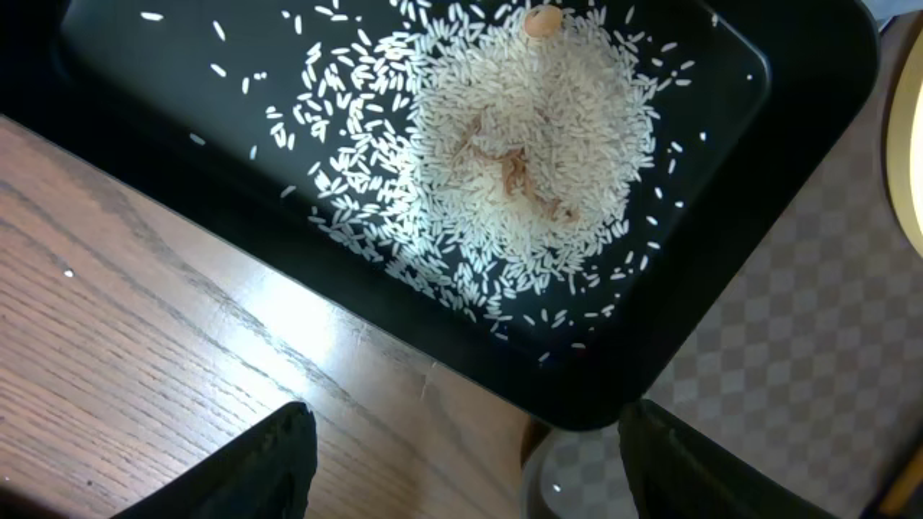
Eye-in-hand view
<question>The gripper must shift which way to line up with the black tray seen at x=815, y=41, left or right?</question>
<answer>Right, as far as I can tell.</answer>
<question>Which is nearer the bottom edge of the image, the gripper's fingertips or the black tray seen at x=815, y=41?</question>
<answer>The gripper's fingertips are closer to the bottom edge than the black tray seen at x=815, y=41.</answer>
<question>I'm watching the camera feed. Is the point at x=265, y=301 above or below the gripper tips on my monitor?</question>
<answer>The point at x=265, y=301 appears above the gripper tips in the frame.</answer>
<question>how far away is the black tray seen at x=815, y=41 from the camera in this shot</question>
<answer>That's 17.7cm.</answer>
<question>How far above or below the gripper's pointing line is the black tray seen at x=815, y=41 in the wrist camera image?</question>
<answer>Go 7.0cm up.</answer>
